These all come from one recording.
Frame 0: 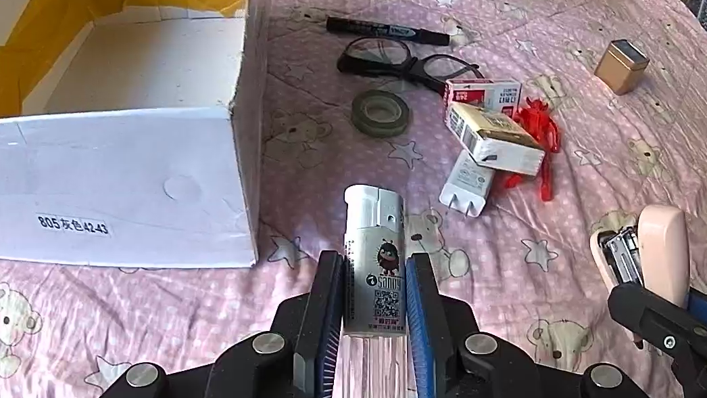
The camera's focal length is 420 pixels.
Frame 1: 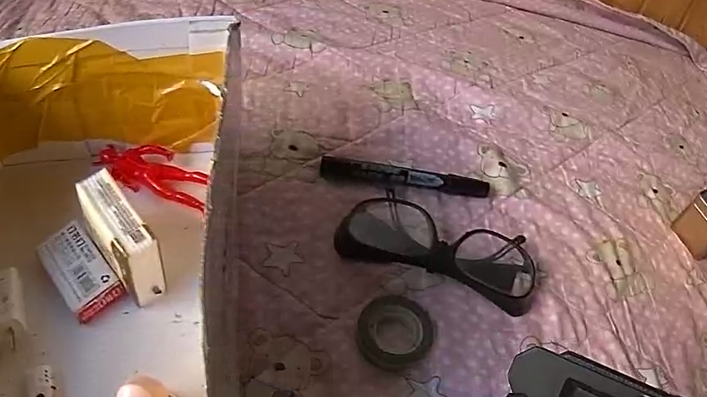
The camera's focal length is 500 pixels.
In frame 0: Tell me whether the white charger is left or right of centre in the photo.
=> right
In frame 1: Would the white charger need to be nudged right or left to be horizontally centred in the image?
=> right
